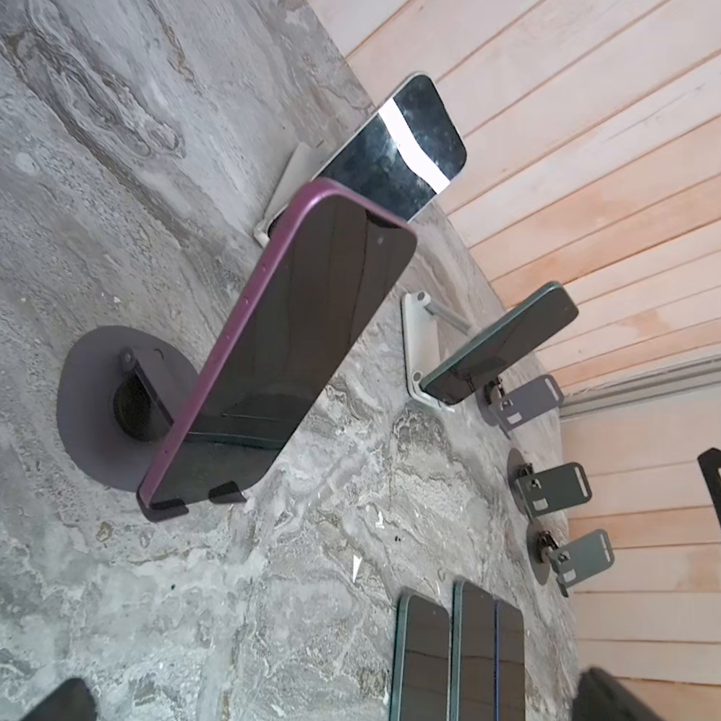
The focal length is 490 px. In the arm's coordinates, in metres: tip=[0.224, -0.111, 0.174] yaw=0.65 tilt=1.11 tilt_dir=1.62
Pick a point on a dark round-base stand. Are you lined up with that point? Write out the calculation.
Dark round-base stand: at (95, 395)
Where the gripper would land if it went straight down: (15, 664)
Gap right in the picture: about 0.012 m
Gap up in the picture: about 0.114 m
Picture right, in the arm's axes = (cos(yaw), sin(yaw)) = (cos(0.65), sin(0.65)) = (0.796, 0.605)
Picture up, in the arm's axes = (-sin(yaw), cos(yaw)) = (-0.605, 0.796)
Move = gap right * picture right + gap up * picture up = 0.012 * (0.796, 0.605) + 0.114 * (-0.605, 0.796) = (-0.059, 0.098) m
Goal = tip + move = (0.224, -0.111) + (-0.059, 0.098) = (0.165, -0.013) m
Distance to move = sqrt((-0.059)^2 + 0.098^2) = 0.114 m
Lined up (within 0.02 m)? 0.114 >= 0.02, so no
